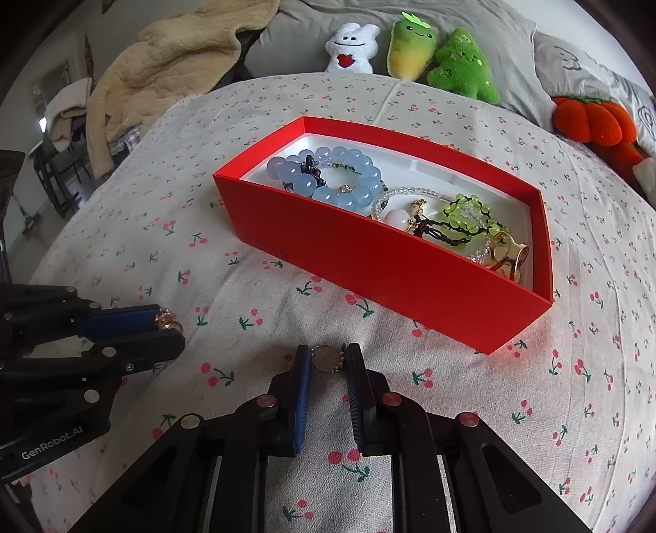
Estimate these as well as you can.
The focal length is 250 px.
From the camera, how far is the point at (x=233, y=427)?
6.3 centimetres
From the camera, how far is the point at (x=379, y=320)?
12.8 centimetres
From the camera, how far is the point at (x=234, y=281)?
14.3 centimetres
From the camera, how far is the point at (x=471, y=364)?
10.8 centimetres
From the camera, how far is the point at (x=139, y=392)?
10.1 centimetres
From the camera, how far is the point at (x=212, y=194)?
19.0 centimetres
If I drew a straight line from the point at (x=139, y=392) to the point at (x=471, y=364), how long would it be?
17.7 centimetres
